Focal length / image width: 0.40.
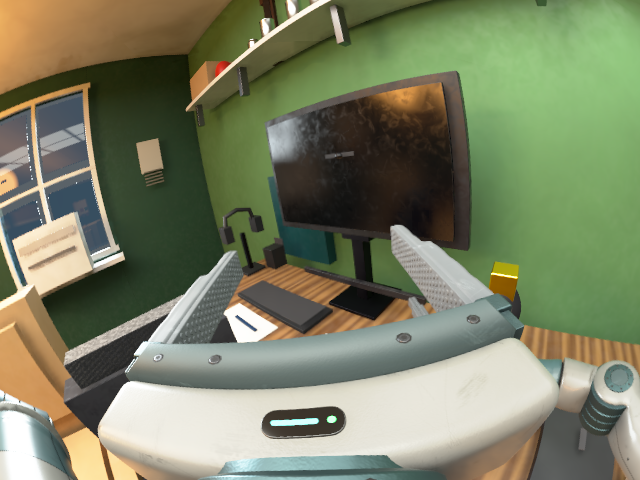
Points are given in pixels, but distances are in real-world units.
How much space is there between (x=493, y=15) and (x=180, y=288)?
3.037 meters

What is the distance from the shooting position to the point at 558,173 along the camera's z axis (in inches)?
22.19

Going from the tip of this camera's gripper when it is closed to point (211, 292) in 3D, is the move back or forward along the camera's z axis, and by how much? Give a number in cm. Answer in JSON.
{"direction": "back", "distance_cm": 6.2}

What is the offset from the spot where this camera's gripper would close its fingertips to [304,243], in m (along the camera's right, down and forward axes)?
(-0.088, 0.011, 1.298)

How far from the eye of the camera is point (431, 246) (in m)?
0.150

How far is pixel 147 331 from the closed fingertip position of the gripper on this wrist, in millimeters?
472

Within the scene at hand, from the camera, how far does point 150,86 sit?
175.5 cm

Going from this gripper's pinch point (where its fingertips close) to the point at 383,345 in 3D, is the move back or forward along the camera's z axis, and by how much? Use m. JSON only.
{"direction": "back", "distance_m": 0.141}

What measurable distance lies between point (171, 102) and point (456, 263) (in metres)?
2.768

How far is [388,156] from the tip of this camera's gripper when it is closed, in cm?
55.9

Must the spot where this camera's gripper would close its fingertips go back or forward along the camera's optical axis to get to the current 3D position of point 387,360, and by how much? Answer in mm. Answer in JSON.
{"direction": "back", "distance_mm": 147}

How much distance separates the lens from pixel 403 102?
0.576 meters

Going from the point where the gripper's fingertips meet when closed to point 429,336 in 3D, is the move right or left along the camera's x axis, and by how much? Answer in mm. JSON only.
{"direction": "right", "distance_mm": 36}

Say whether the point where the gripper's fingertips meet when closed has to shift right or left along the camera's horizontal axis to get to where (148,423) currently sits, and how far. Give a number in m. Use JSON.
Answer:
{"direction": "left", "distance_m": 0.041}

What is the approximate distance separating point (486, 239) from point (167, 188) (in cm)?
252.2

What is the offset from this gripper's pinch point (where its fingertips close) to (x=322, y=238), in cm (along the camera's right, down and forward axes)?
(1.8, -1.8, 117.4)

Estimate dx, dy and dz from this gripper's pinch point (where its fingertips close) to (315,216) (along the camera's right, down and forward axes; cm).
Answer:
(-1.3, -9.9, 75.4)

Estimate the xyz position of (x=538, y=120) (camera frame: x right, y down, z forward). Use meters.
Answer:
(0.726, -0.397, 0.553)

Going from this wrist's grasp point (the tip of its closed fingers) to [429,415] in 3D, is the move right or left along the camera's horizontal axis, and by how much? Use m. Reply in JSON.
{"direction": "right", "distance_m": 0.028}

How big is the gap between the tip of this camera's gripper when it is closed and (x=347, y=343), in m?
0.140
